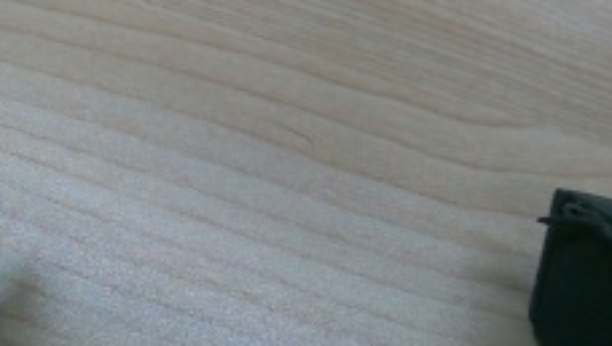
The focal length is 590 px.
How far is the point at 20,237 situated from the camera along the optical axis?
0.097 metres

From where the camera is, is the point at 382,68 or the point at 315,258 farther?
the point at 382,68

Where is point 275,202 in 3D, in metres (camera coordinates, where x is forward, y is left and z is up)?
(0.107, 0.006, -0.005)

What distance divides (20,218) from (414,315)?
0.071 meters

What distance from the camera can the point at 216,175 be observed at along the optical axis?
10.8 cm

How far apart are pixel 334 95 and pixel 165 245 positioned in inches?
1.80

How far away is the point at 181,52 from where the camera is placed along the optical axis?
4.71 inches

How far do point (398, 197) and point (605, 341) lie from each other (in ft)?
0.135

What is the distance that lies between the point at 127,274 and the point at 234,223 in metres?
0.021

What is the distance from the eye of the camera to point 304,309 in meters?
0.099

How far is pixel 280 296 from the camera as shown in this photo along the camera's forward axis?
3.92 inches

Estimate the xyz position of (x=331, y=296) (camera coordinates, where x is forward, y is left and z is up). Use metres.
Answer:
(0.101, -0.004, -0.021)

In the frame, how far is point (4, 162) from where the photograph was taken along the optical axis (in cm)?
10.3

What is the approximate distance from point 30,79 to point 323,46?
6.1 cm

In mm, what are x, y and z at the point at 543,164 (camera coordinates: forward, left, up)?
(119, -44, 1)

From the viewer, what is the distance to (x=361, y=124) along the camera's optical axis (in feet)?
0.386

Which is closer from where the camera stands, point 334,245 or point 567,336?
point 567,336

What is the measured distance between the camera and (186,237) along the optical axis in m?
0.102

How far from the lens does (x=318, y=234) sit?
0.106 m
